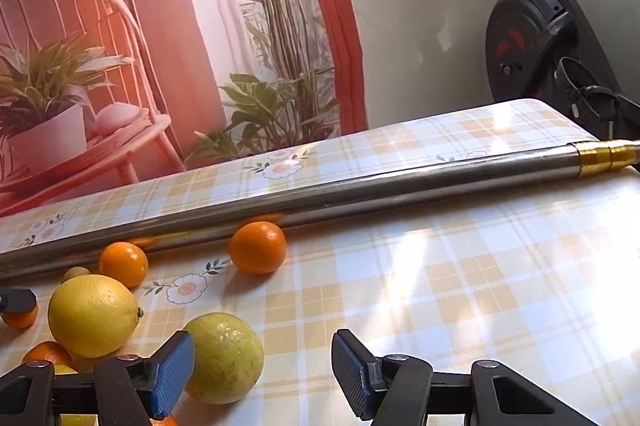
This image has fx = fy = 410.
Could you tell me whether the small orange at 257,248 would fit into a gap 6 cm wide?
Yes.
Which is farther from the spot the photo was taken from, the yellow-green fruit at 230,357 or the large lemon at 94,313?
The large lemon is further.
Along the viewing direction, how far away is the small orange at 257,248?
Depth: 27.3 cm.
